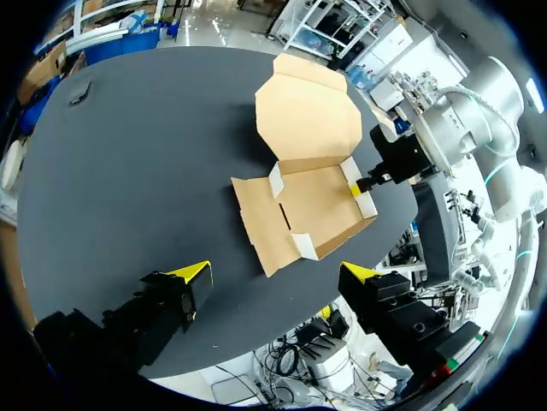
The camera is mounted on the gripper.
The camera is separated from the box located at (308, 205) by 30.7 centimeters.
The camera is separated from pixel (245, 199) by 24.5 centimeters.
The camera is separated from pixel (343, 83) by 29.6 centimeters.
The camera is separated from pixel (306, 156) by 29.1 centimeters.
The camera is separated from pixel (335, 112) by 30.4 centimeters.
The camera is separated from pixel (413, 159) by 21.9 centimeters.
